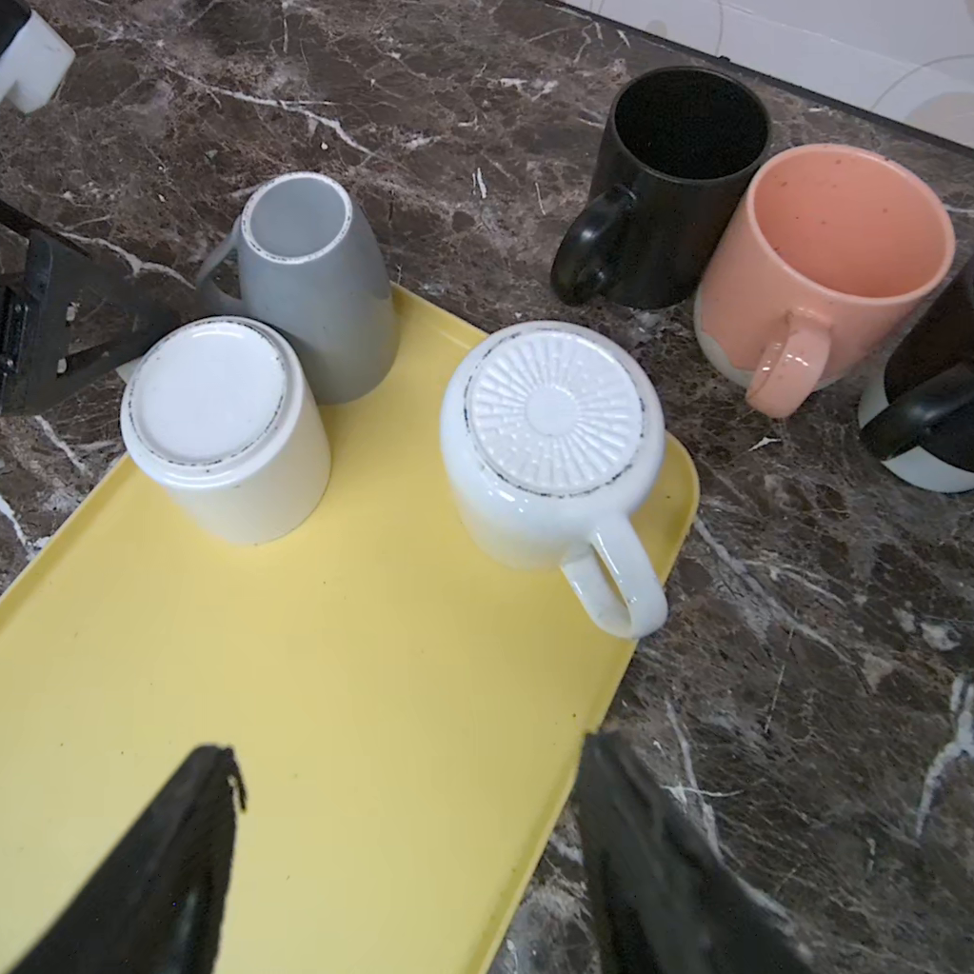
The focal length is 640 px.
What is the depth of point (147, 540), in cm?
33.8
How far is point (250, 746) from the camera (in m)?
0.29
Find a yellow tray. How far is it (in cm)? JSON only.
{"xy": [405, 677], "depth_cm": 30.2}
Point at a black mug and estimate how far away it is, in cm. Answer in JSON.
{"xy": [685, 141], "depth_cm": 36.6}
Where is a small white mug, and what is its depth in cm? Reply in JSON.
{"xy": [551, 410], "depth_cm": 26.3}
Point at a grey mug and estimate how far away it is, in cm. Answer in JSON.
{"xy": [304, 244], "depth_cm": 29.9}
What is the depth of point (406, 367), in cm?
37.7
